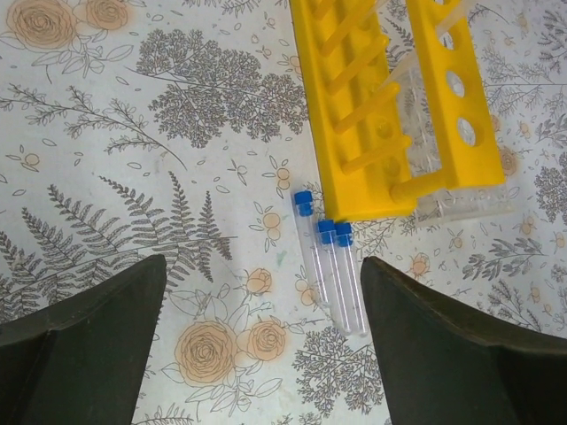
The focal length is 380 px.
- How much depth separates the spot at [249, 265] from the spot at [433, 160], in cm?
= 8.0
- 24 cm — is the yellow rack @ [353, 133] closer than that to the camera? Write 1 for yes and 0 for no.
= 0
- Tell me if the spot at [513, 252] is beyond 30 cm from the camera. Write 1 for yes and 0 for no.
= 1
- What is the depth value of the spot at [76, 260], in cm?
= 22.2
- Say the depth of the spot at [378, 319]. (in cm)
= 12.8
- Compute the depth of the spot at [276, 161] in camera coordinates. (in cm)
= 28.4
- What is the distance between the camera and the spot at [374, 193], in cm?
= 29.4
